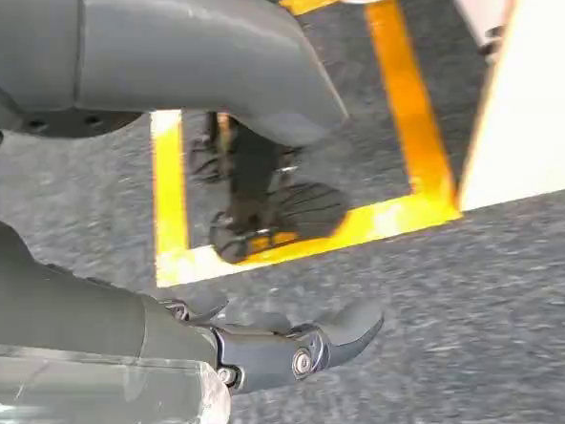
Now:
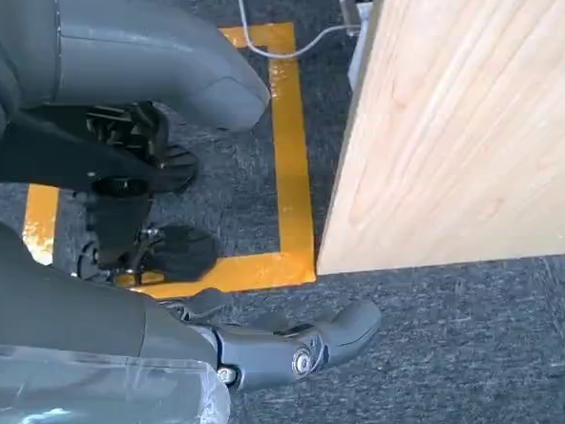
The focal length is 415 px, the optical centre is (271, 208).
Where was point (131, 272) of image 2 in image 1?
[264, 233]
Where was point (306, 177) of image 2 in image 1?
[427, 113]
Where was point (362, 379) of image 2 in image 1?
[538, 317]
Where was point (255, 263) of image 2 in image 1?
[389, 209]
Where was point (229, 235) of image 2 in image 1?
[355, 185]
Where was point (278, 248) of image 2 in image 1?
[411, 191]
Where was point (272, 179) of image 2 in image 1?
[391, 121]
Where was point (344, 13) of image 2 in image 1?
out of view
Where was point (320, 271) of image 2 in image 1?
[464, 207]
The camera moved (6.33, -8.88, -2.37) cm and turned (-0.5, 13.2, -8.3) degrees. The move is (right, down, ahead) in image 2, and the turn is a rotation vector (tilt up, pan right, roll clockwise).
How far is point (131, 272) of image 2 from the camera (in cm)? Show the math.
In image 1: (264, 233)
Lens distortion: small
Without the rotation = (264, 233) rotated by (0.5, -13.2, 8.3) degrees = (163, 222)
Shift in y = 222 − 272 = -50 px
Pixels from centre = 222 − 208 = 14 px
Depth = (focal length × move down − pixels from centre × move ahead) / shift = (415 × (-8.88) − 14 × (-2.37)) / (-50) = (-3685.2 − (-33.18)) / (-50) = -3652.02 / (-50) = 73.0 cm
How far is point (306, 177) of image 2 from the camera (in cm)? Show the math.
In image 1: (427, 113)
Lens distortion: small
Without the rotation = (427, 113) rotated by (0.5, -13.2, 8.3) degrees = (337, 130)
Shift in y = 130 − 177 = -47 px
Pixels from centre = 130 − 208 = -78 px
Depth = (focal length × move down − pixels from centre × move ahead) / shift = (415 × (-8.88) − (-78) × (-2.37)) / (-47) = (-3685.2 − 184.86) / (-47) = -3870.06 / (-47) = 82.3 cm
